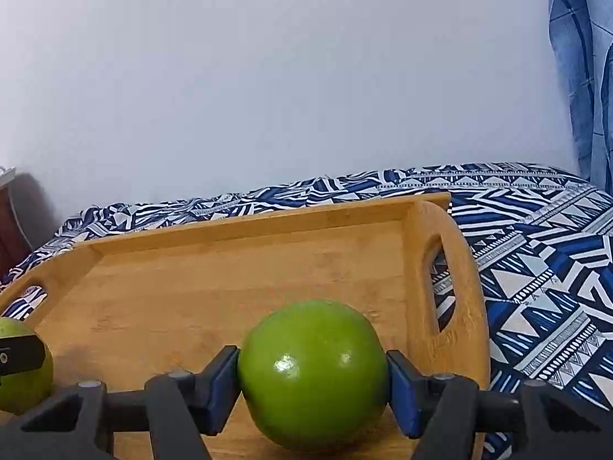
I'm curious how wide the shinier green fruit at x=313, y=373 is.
Around 1.7 inches
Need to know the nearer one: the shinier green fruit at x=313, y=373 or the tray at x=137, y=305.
The shinier green fruit
